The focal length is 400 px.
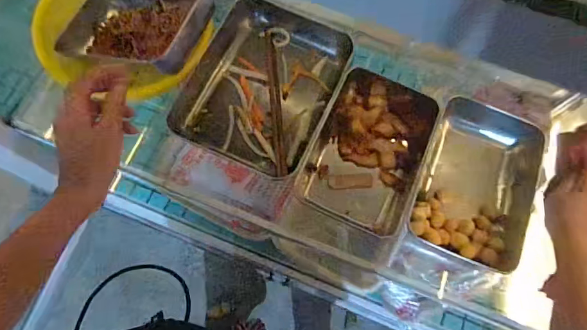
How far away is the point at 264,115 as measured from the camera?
0.589 m

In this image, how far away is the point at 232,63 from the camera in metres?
0.603

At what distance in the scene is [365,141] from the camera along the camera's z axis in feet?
1.870

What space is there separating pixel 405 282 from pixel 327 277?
0.152 meters

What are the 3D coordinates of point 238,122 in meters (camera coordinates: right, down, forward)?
(-0.081, -0.063, 0.581)

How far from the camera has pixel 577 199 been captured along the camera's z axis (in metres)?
0.524

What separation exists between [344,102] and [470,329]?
0.534 m

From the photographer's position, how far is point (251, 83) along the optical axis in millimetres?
601

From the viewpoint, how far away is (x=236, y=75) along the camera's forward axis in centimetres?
60.1

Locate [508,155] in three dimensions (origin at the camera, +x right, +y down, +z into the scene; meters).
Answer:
(0.309, -0.014, 0.568)

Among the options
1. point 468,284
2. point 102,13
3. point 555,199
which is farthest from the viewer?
point 468,284

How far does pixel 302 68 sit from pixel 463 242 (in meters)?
0.340

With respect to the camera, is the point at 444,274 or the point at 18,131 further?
the point at 444,274

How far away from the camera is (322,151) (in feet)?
1.862

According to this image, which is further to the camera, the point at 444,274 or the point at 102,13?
the point at 444,274

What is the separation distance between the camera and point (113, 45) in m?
0.600

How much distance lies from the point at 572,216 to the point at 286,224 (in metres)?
0.443

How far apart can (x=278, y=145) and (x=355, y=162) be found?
114 millimetres

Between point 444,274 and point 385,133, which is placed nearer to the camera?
point 385,133

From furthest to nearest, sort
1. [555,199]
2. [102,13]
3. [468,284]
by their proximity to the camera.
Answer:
[468,284] > [102,13] > [555,199]

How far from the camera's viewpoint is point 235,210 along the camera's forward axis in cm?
80.5

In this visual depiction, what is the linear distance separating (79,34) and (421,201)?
21.25 inches

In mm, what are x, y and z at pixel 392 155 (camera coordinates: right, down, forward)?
(142, -14, 564)
